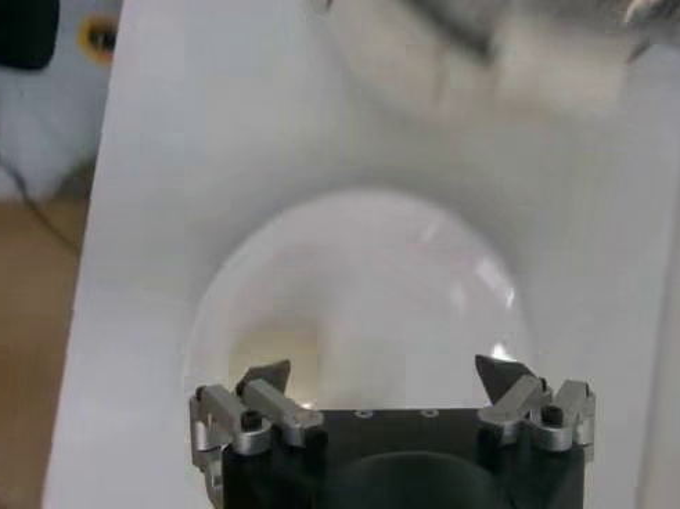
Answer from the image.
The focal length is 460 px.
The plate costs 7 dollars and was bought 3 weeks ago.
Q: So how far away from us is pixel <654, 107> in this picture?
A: Roughly 48.3 centimetres.
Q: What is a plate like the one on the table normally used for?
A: It is normally used for holding or serving food.
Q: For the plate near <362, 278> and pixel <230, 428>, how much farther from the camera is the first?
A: Depth difference is 26.0 centimetres.
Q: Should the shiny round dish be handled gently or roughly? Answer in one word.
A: Gently
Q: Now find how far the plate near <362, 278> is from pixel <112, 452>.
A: Estimated: 24.9 centimetres.
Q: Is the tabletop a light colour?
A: Yes, it is.
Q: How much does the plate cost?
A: The plate costs 7 dollars.
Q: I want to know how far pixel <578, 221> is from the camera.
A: About 46.4 centimetres from the camera.
